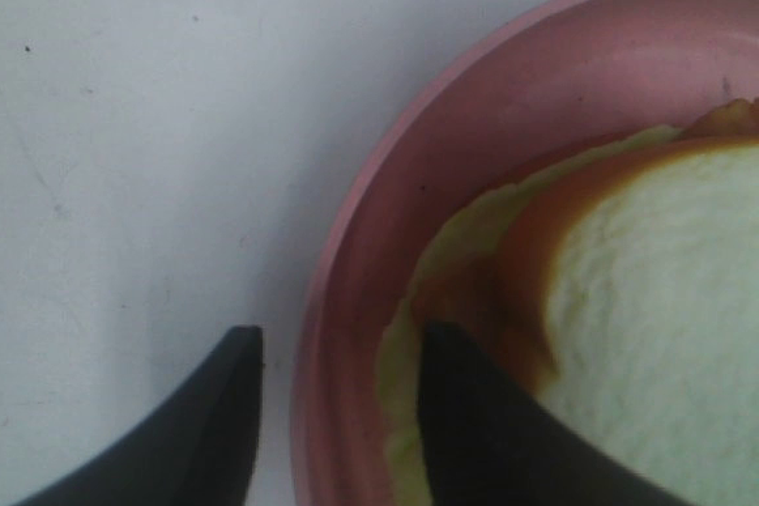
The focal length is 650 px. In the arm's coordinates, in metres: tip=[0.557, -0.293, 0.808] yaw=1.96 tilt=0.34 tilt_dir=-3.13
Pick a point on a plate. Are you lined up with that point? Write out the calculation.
Plate: pixel (353, 241)
Spot straight below the gripper: (322, 332)
Error right in the image ≈ 0.008 m
Error up in the image ≈ 0.020 m
Image right, in the arm's axes = (cos(yaw), sin(yaw)) = (cos(1.96), sin(1.96)) = (-0.379, 0.925)
Image up, in the arm's axes = (-sin(yaw), cos(yaw)) = (-0.925, -0.379)
Move = error right × image right + error up × image up = 0.008 × (-0.379, 0.925) + 0.020 × (-0.925, -0.379) = (-0.022, 0.000) m
New position = tip + move = (0.557, -0.293) + (-0.022, 0.000) = (0.535, -0.293) m
Length of the move = √((-0.022)² + 0.000²) = 0.022 m
Lined up (within 0.02 m)? 0.022 ≥ 0.02, so no
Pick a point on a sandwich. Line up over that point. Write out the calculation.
Sandwich: pixel (655, 305)
Spot straight below the gripper: (322, 332)
Error right in the image ≈ 0.067 m
Error up in the image ≈ 0.009 m
Image right, in the arm's axes = (cos(yaw), sin(yaw)) = (cos(1.96), sin(1.96)) = (-0.379, 0.925)
Image up, in the arm's axes = (-sin(yaw), cos(yaw)) = (-0.925, -0.379)
Move = error right × image right + error up × image up = 0.067 × (-0.379, 0.925) + 0.009 × (-0.925, -0.379) = (-0.034, 0.059) m
New position = tip + move = (0.557, -0.293) + (-0.034, 0.059) = (0.523, -0.234) m
Length of the move = √((-0.034)² + 0.059²) = 0.068 m
Lined up to begin with (within 0.02 m)? 0.068 ≥ 0.02, so no
